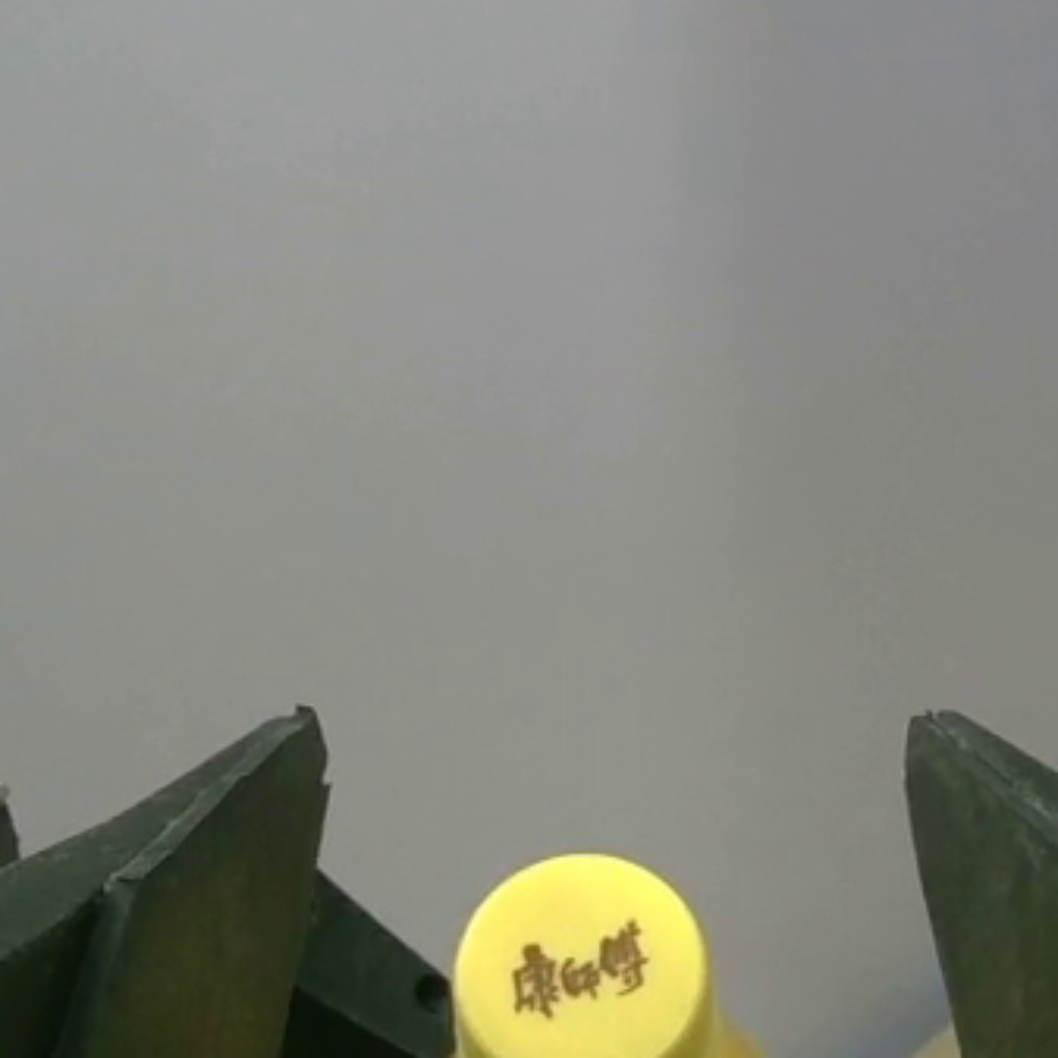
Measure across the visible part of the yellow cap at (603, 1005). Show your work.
Actual size ≈ 2.9 cm
Endpoints: (455, 1019), (712, 996)
Size in pixels = √((712 - 455)² + (1019 - 996)²) = 258 px
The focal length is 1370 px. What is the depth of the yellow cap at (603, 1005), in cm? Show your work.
Depth = focal length · actual size / size in pixels = 1370 · 2.9 / 258 = 15.4 cm
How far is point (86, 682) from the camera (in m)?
0.61
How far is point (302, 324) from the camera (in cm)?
62.5
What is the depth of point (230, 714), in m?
0.64
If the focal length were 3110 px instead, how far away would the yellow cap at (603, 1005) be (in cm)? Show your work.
Depth = focal length · actual size / size in pixels = 3110 · 2.9 / 258 = 35.0 cm
